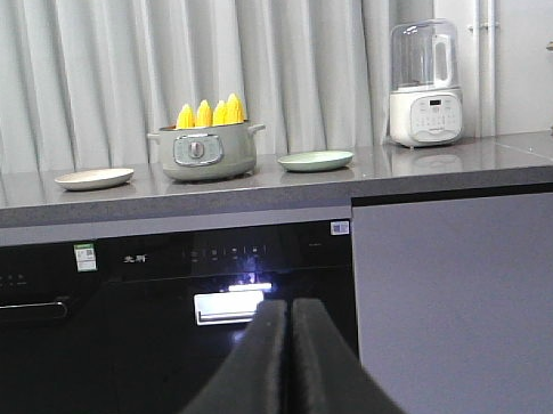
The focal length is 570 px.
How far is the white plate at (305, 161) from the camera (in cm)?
144.5
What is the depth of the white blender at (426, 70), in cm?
165.5
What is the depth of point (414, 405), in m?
1.376
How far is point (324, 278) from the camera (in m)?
1.313
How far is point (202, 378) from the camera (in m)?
1.371
